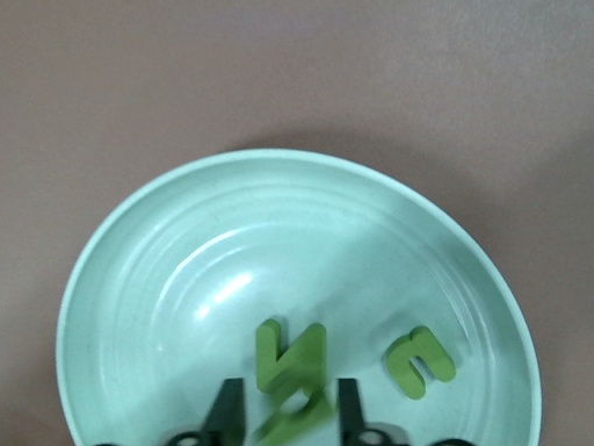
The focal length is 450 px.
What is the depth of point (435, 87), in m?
0.184
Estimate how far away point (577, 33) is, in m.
0.170
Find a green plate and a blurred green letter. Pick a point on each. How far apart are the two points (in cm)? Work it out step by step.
Green plate: pixel (179, 258), depth ≈ 19.8 cm
Blurred green letter: pixel (290, 422), depth ≈ 19.3 cm
Difference in the image plane ≈ 8.6 cm
Depth difference = 19.8 − 19.3 = 0.5 cm
Distance = √(difference in the image plane² + depth difference²) = √(8.6² + 0.5²) = 8.6 cm
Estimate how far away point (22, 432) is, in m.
0.261
